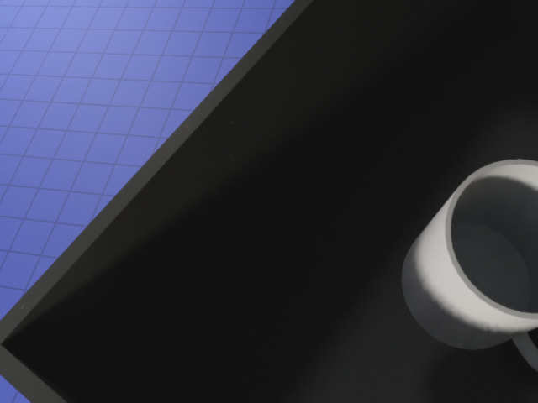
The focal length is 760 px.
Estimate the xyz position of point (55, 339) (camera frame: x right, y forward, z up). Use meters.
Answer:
(-0.127, 0.450, -0.082)

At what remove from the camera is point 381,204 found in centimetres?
66.3

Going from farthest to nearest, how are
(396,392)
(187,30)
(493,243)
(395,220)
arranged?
1. (187,30)
2. (395,220)
3. (396,392)
4. (493,243)

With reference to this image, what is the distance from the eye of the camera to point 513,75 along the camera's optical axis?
2.317 ft

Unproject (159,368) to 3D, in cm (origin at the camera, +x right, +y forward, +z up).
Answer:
(-8.1, 55.6, -12.3)

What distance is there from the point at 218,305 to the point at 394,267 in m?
0.152

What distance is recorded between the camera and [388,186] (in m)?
0.671

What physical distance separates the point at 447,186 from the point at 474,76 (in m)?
0.127

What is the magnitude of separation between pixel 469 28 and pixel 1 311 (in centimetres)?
51.7

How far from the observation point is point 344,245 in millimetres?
649

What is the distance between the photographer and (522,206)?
1.525 ft

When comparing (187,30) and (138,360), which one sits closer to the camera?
(138,360)

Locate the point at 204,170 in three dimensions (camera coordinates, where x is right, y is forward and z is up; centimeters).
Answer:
(-4.2, 49.4, 2.0)

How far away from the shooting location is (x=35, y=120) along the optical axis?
82.7cm

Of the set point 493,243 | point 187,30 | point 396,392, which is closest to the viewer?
point 493,243

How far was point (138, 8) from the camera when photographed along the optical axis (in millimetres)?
889

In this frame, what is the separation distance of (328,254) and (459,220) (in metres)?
0.163

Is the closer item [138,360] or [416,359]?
[138,360]

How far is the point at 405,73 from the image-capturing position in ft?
2.181

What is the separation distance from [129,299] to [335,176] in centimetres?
23.0

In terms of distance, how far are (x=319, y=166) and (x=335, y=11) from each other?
0.438 ft

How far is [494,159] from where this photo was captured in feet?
2.170

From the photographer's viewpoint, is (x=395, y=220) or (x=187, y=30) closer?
(x=395, y=220)
